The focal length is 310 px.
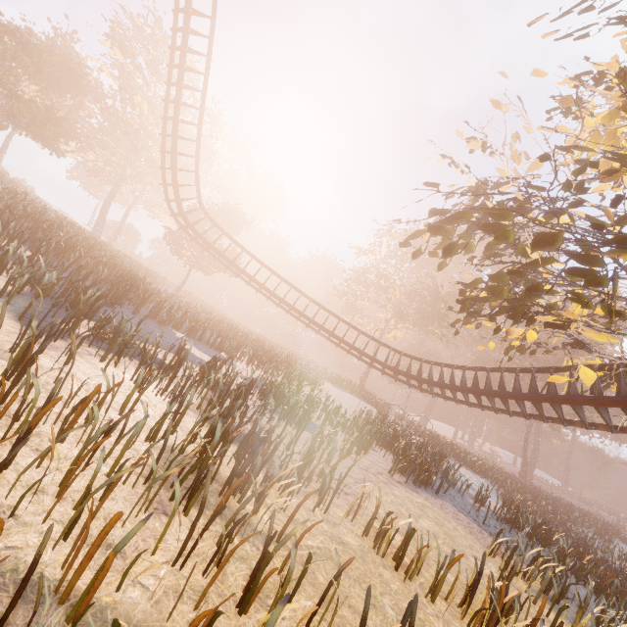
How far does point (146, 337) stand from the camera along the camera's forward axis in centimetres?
914

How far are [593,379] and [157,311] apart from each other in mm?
17418

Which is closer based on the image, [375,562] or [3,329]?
[375,562]

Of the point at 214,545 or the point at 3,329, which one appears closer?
the point at 214,545

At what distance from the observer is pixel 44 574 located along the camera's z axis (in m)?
2.99

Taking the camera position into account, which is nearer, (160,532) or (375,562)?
(160,532)

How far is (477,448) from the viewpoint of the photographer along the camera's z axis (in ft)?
260

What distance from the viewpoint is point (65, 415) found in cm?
528

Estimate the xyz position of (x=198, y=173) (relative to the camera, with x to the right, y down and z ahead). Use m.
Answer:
(-7.14, -8.66, 19.45)

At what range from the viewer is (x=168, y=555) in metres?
3.89

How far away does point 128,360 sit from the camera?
8.95 m

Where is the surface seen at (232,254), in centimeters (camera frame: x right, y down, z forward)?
(-843, -618, 3269)

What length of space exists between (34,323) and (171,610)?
5121mm

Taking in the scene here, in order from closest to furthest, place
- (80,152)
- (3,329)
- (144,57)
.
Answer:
(3,329) → (144,57) → (80,152)

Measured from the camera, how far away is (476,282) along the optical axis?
9.91 m

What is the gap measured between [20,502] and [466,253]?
1180 cm

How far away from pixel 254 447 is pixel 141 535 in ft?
7.54

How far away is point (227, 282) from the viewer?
6047 cm

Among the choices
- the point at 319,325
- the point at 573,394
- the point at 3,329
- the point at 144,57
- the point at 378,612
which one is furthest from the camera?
the point at 144,57

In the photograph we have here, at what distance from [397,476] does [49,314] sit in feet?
43.0

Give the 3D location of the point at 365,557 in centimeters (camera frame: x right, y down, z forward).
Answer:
(103, 480, 616)

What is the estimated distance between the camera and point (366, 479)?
1041 centimetres

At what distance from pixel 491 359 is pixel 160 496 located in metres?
55.6
